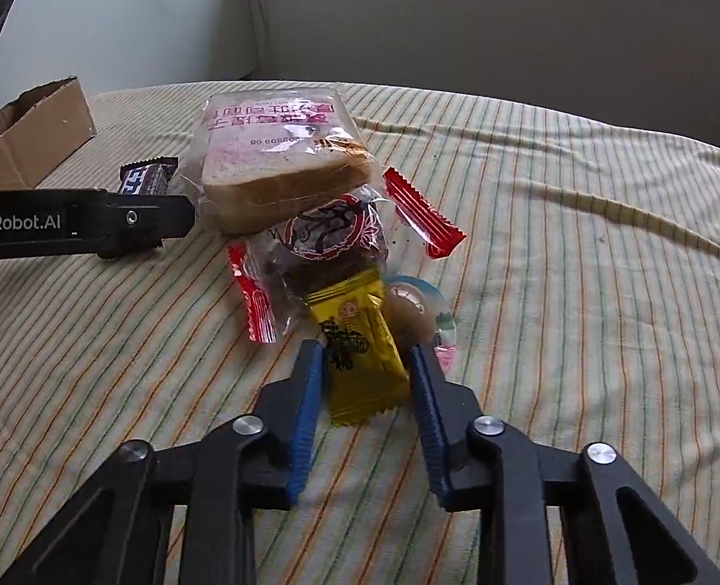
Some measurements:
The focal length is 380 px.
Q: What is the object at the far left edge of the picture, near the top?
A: An open cardboard box
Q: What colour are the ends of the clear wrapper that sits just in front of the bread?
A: Red
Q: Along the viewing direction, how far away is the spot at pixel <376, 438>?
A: 4.4in
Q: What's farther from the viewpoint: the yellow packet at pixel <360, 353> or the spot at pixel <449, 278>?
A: the spot at pixel <449, 278>
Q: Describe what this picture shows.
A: A dark robot gripper reaches towards a group of wrapped snacks on a striped cloth, with a cardboard box off to the left.
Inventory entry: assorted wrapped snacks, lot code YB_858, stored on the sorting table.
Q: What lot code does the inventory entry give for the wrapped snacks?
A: The lot code is YB_858.
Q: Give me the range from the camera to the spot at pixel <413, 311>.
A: 4.7in
